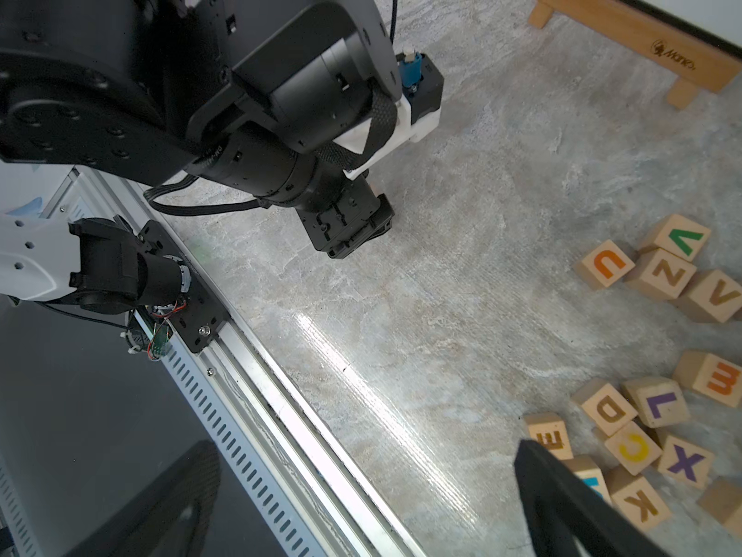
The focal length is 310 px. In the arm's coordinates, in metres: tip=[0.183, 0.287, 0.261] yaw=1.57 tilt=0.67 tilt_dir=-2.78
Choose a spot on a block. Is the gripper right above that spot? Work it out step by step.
Block: pixel (598, 397)
Spot straight below the gripper: (438, 368)
Offset right in the image ~ 0.136 m
Offset up in the image ~ -0.015 m
Image right, in the arm's axes = (cos(yaw), sin(yaw)) = (cos(1.57), sin(1.57)) = (0.001, 1.000)
Image up, in the arm's axes = (-sin(yaw), cos(yaw)) = (-1.000, 0.001)
Move = offset right * image right + offset up * image up = 0.136 * (0.001, 1.000) + (-0.015) * (-1.000, 0.001) = (0.015, 0.136) m
New position = tip + move = (0.183, 0.287) + (0.015, 0.136) = (0.198, 0.423) m
Length of the move = sqrt(0.015**2 + 0.136**2) = 0.137 m
Lined up (within 0.02 m)? 0.137 >= 0.02, so no
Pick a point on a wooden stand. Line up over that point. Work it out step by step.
Wooden stand: pixel (706, 68)
Spot straight below the gripper: (438, 368)
Offset right in the image ~ 0.220 m
Offset up in the image ~ 0.229 m
Image right, in the arm's axes = (cos(yaw), sin(yaw)) = (cos(1.57), sin(1.57)) = (0.001, 1.000)
Image up, in the arm's axes = (-sin(yaw), cos(yaw)) = (-1.000, 0.001)
Move = offset right * image right + offset up * image up = 0.220 * (0.001, 1.000) + 0.229 * (-1.000, 0.001) = (-0.229, 0.220) m
New position = tip + move = (0.183, 0.287) + (-0.229, 0.220) = (-0.046, 0.507) m
Length of the move = sqrt((-0.229)**2 + 0.220**2) = 0.318 m
Lined up before the move (within 0.02 m)? 0.318 >= 0.02, so no
